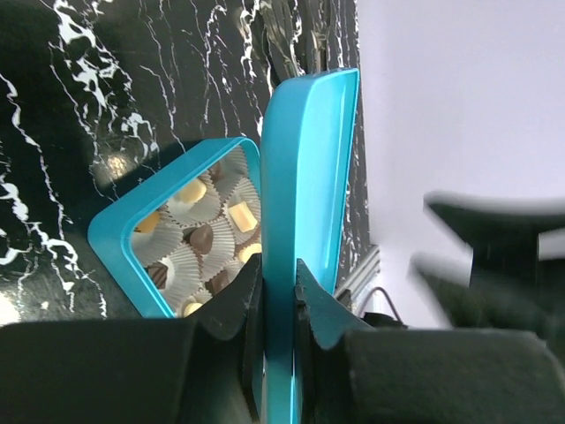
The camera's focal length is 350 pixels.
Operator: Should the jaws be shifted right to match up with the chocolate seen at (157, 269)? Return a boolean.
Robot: false
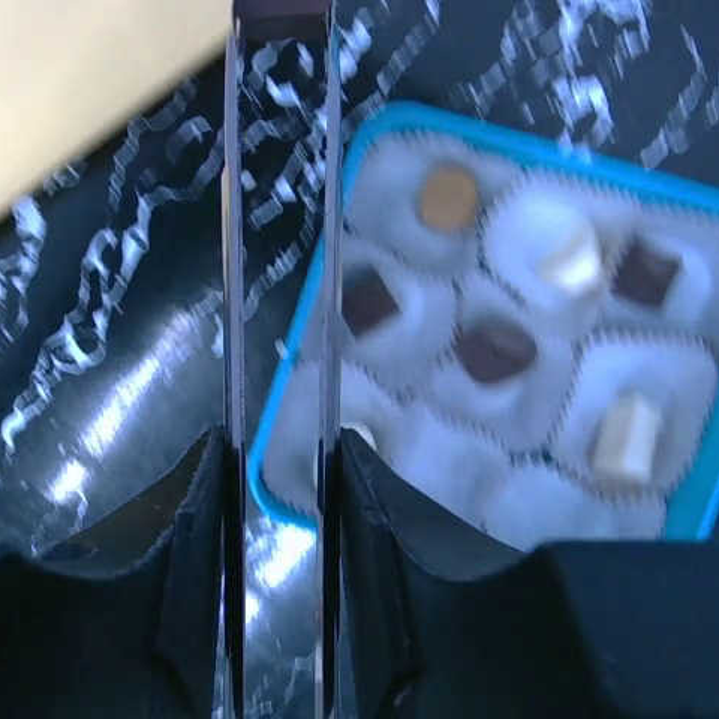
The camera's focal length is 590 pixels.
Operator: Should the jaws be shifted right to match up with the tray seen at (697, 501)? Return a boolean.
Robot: true
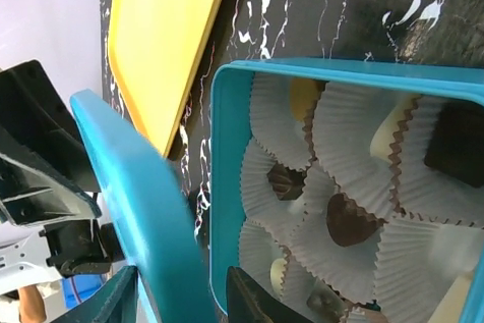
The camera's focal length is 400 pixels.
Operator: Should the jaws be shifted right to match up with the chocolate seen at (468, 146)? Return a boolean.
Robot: true
